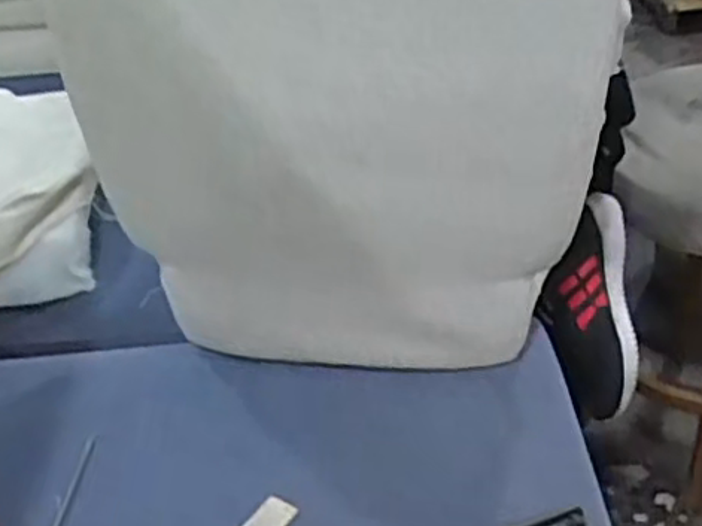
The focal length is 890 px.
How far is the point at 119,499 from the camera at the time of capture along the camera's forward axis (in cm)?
88.3

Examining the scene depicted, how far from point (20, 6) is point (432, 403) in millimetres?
1179

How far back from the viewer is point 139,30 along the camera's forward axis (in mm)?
789

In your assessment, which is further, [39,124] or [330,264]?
[39,124]

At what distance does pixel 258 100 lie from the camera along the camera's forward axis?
2.630 feet

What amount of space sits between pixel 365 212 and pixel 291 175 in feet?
0.266

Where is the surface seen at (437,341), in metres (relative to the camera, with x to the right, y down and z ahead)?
(0.091, 0.083, 0.943)

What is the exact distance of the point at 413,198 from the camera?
0.848 metres

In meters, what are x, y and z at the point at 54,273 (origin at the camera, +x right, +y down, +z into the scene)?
(-0.369, 0.012, 1.105)

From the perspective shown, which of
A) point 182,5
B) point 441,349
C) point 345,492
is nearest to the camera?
point 182,5

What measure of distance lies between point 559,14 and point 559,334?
446 millimetres

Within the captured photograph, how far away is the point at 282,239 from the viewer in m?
0.883

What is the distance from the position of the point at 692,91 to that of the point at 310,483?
38.00 inches

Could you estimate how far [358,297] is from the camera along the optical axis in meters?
0.916

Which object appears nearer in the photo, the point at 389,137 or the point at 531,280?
the point at 389,137

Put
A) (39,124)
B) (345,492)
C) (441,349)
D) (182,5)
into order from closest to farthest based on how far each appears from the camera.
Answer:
1. (182,5)
2. (345,492)
3. (441,349)
4. (39,124)

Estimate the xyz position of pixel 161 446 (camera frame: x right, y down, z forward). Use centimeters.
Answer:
(-19.5, 18.8, 92.6)

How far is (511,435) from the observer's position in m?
0.905

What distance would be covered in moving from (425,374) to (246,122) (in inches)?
13.65

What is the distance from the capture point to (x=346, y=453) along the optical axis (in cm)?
89.1

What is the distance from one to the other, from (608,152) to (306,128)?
449 mm

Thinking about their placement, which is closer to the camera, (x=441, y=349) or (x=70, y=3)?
(x=70, y=3)

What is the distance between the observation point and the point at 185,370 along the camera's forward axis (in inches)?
39.86
